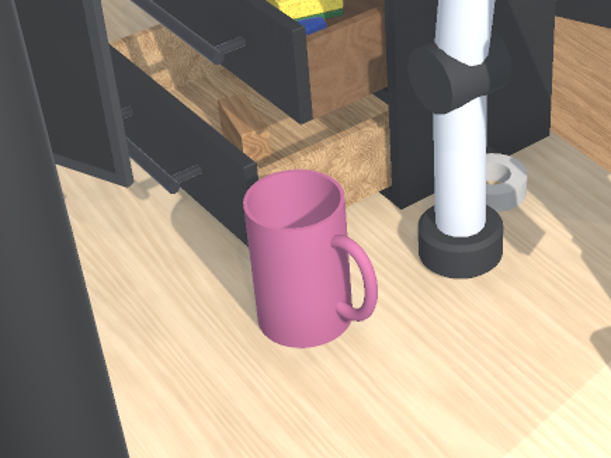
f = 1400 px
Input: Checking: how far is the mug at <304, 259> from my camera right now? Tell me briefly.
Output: Somewhere near 1022 mm.
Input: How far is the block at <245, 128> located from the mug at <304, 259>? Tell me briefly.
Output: Somewhere around 236 mm.
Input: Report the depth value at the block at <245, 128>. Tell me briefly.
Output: Around 1225 mm.
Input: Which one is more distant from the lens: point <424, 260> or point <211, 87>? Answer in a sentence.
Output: Point <211, 87> sits farther back.
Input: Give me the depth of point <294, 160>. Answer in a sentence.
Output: Its depth is about 1128 mm.
